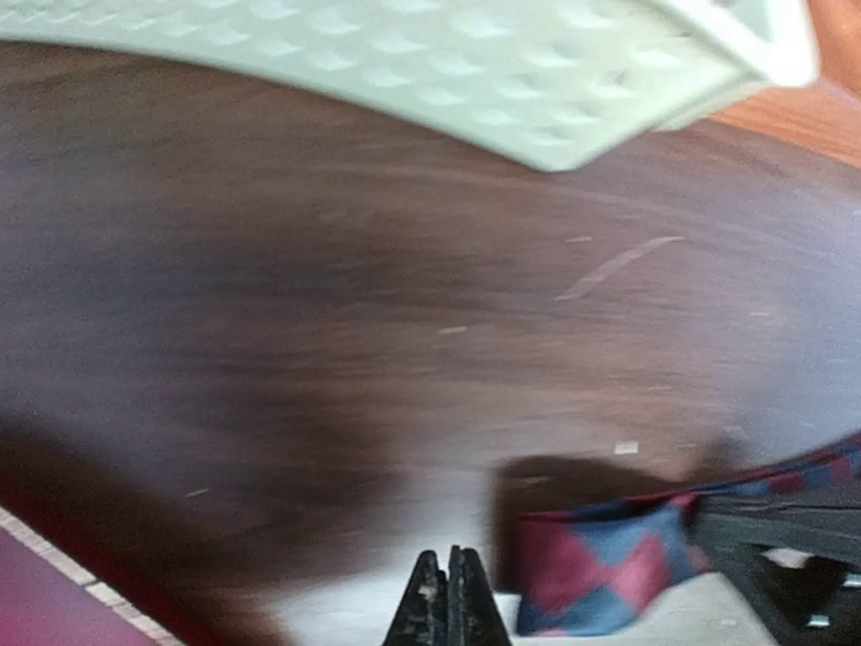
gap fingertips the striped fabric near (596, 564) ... 4 cm
